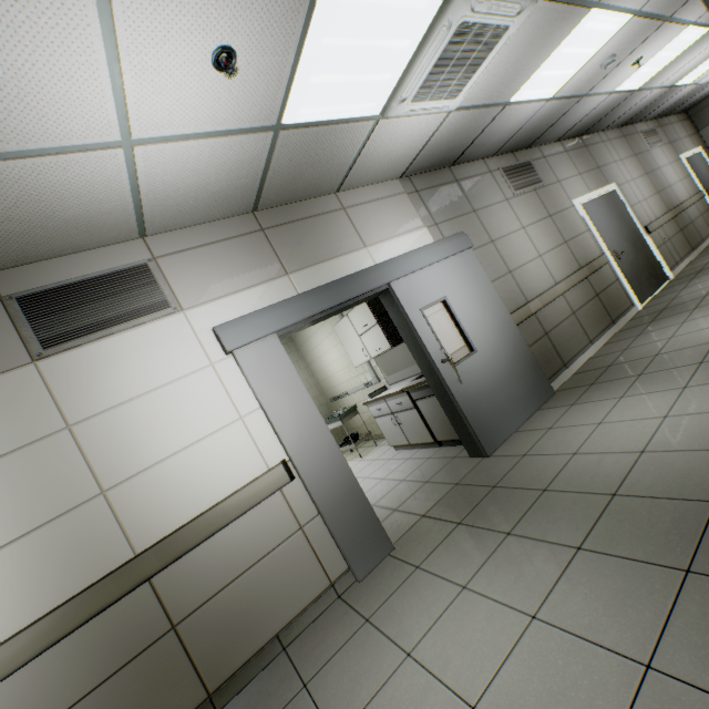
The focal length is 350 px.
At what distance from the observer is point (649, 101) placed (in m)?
7.16

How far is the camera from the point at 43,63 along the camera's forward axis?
1.51 m

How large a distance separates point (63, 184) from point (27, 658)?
2711 millimetres

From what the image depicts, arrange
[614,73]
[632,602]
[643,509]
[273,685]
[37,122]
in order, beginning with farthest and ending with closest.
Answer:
[614,73]
[273,685]
[643,509]
[37,122]
[632,602]

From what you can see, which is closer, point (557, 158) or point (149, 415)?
point (149, 415)

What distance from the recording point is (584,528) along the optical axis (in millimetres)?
2123

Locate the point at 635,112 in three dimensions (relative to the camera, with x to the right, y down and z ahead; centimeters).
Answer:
(585, -504, 738)

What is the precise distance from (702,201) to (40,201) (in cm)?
1303

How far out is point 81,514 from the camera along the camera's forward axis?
2293 mm

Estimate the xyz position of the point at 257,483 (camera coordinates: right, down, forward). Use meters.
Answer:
(-0.75, 1.00, 2.74)

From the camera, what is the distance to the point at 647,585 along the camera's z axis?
1612mm

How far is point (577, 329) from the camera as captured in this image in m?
5.17

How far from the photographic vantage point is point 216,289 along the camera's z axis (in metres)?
3.07

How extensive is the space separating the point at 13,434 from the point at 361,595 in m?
2.61

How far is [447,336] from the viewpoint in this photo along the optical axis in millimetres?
4051

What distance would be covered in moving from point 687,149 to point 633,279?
6731 mm

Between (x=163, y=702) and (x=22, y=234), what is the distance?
308cm

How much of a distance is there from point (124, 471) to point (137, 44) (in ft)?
8.03

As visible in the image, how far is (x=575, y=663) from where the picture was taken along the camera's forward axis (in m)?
1.47

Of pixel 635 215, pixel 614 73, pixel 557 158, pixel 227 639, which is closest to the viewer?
pixel 227 639

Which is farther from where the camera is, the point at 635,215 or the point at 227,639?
the point at 635,215

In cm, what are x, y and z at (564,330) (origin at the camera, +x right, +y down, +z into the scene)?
(297, -34, 502)

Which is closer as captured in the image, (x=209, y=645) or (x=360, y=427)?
(x=209, y=645)
